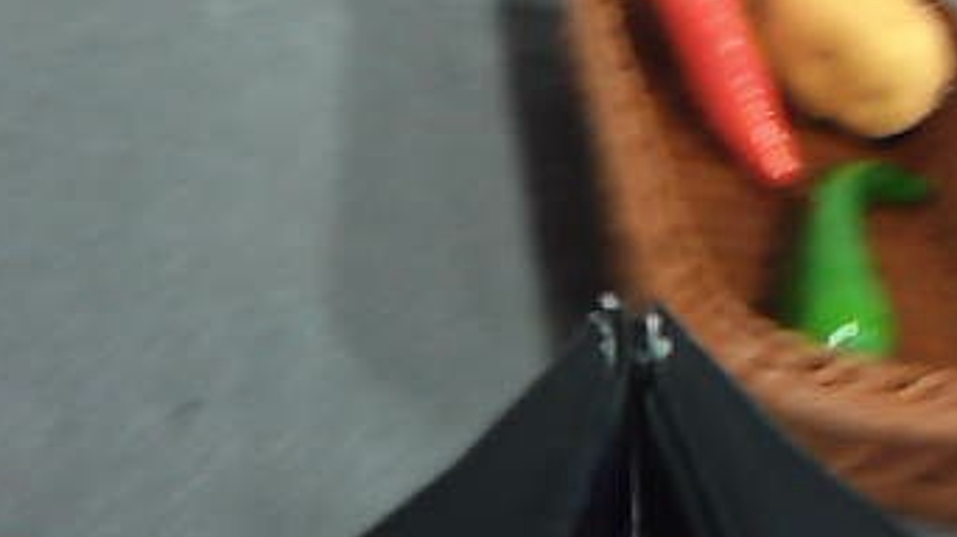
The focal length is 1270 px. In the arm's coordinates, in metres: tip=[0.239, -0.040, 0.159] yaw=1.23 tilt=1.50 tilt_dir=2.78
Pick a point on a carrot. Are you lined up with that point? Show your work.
Carrot: at (698, 6)
Going straight down, the gripper lands: below the picture
Offset right in the picture ≈ 0.051 m
Offset up in the picture ≈ 0.336 m
Picture right, in the arm's axes = (cos(yaw), sin(yaw)) = (cos(1.23), sin(1.23)) = (0.334, 0.942)
Picture up, in the arm's axes = (-sin(yaw), cos(yaw)) = (-0.942, 0.334)
Move = offset right · picture right + offset up · picture up = 0.051 · (0.334, 0.942) + 0.336 · (-0.942, 0.334) = (-0.299, 0.160) m
New position = tip + move = (0.239, -0.040) + (-0.299, 0.160) = (-0.060, 0.120) m
Distance to move = √((-0.299)² + 0.160²) = 0.339 m
Lined up (within 0.02 m)? 0.339 ≥ 0.02, so no
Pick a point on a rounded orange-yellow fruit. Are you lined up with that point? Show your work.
Rounded orange-yellow fruit: at (849, 40)
Going straight down, the gripper lands: below the picture
Offset right in the picture ≈ 0.112 m
Offset up in the picture ≈ 0.349 m
Picture right, in the arm's axes = (cos(yaw), sin(yaw)) = (cos(1.23), sin(1.23)) = (0.334, 0.942)
Picture up, in the arm's axes = (-sin(yaw), cos(yaw)) = (-0.942, 0.334)
Move = offset right · picture right + offset up · picture up = 0.112 · (0.334, 0.942) + 0.349 · (-0.942, 0.334) = (-0.291, 0.222) m
New position = tip + move = (0.239, -0.040) + (-0.291, 0.222) = (-0.052, 0.182) m
Distance to move = √((-0.291)² + 0.222²) = 0.366 m
Lined up (within 0.02 m)? 0.366 ≥ 0.02, so no
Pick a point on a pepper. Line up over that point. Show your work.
Pepper: at (838, 255)
Going straight down, the gripper lands: below the picture
Offset right in the picture ≈ 0.098 m
Offset up in the picture ≈ 0.221 m
Picture right, in the arm's axes = (cos(yaw), sin(yaw)) = (cos(1.23), sin(1.23)) = (0.334, 0.942)
Picture up, in the arm's axes = (-sin(yaw), cos(yaw)) = (-0.942, 0.334)
Move = offset right · picture right + offset up · picture up = 0.098 · (0.334, 0.942) + 0.221 · (-0.942, 0.334) = (-0.175, 0.166) m
New position = tip + move = (0.239, -0.040) + (-0.175, 0.166) = (0.064, 0.126) m
Distance to move = √((-0.175)² + 0.166²) = 0.241 m
Lined up to begin with (within 0.02 m)? 0.241 ≥ 0.02, so no
